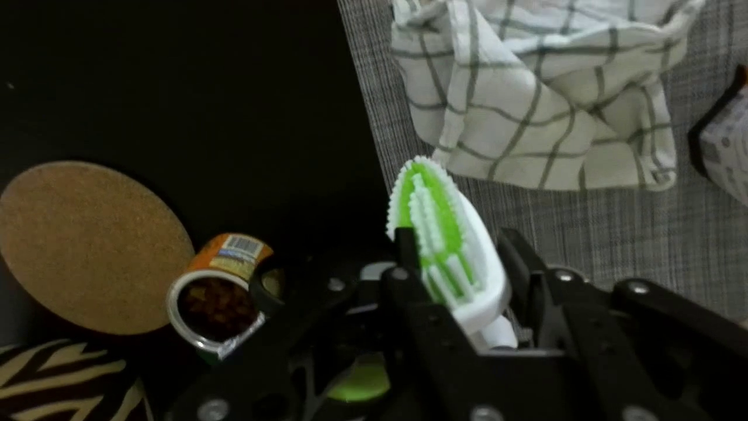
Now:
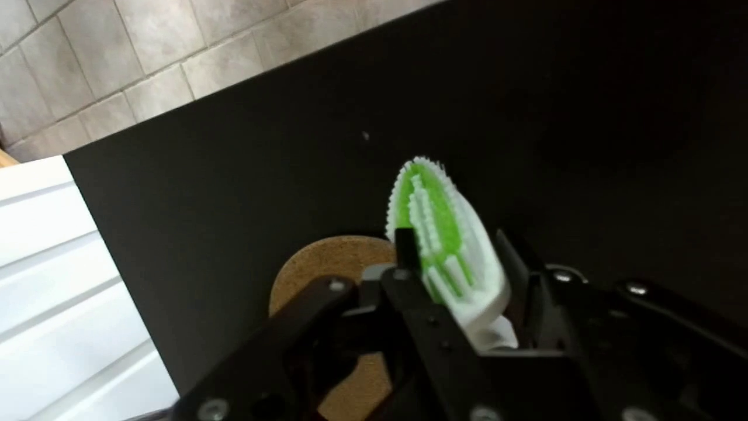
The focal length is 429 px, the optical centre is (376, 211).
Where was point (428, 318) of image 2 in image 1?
on the gripper
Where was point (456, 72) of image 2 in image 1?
[53, 28]
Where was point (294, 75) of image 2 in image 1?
out of view
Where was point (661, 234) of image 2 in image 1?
[210, 101]
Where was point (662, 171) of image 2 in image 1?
[190, 62]
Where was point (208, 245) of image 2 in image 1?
out of view
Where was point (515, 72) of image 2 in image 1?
[87, 20]
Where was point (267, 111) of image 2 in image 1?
out of view
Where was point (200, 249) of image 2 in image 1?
out of view
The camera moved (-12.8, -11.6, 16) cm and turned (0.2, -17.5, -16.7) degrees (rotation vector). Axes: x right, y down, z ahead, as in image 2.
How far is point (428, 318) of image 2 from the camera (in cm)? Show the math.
In image 1: it moves with the camera, so can't triangulate
Depth ≈ 9.8 cm
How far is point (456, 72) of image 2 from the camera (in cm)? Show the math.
In image 1: (53, 28)
Lens distortion: small
Without the rotation = (53, 28) rotated by (-0.2, 17.5, 16.7) degrees = (276, -1)
Disparity in x = 276 − 456 = -180 px
Pixels from centre = 276 − 376 = -100 px
Depth = (focal length × move right − pixels from centre × move ahead) / disparity = (429 × (-12.8) − (-100) × 16) / (-180) = (-5491.2 − (-1600)) / (-180) = -3891.2 / (-180) = 21.6 cm
